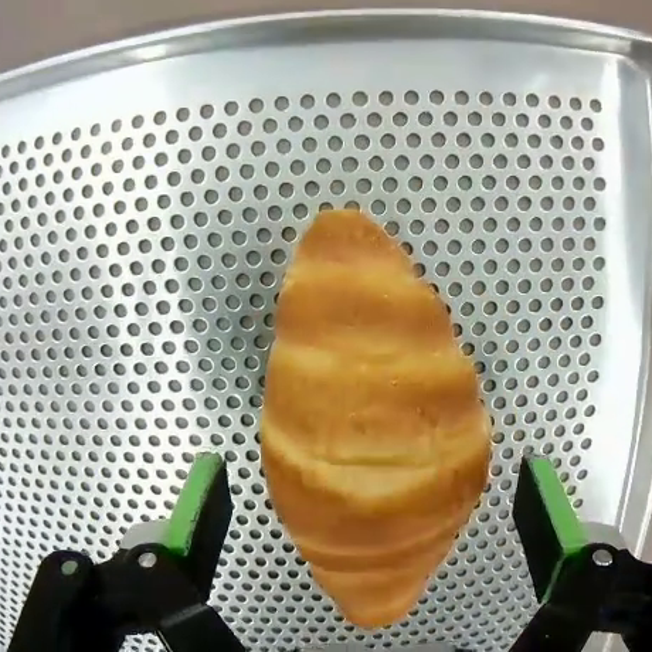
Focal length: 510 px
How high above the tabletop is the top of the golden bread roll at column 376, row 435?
2.1 inches
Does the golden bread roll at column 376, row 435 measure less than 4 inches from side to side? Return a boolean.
true
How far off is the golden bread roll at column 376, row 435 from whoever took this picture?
5.0 inches
